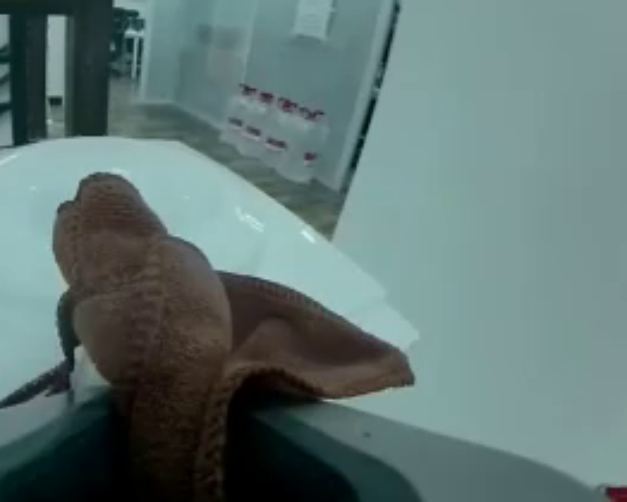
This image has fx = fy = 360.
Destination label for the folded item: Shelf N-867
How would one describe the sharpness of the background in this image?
Somewhat blurry and low in detail
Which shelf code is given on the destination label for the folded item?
The destination label gives the shelf code N-867.
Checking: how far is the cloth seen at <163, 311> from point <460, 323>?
About 0.326 m
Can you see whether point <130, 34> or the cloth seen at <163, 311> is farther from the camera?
Point <130, 34>
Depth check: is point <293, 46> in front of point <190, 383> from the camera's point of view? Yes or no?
No
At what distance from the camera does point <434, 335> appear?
About 0.377 m
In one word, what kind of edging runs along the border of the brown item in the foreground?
Stitching
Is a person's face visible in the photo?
No, there is no face visible in the photo.
